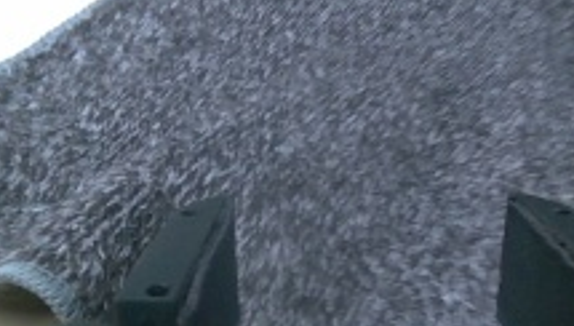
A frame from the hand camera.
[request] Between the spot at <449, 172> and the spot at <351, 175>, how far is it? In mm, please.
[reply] about 35 mm
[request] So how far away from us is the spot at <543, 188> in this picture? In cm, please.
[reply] about 19.8 cm
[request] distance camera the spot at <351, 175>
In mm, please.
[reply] about 194 mm
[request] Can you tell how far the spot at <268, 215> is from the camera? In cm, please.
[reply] about 18.0 cm
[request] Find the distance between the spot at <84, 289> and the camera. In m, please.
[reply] about 0.138 m
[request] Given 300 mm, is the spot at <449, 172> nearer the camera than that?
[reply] yes
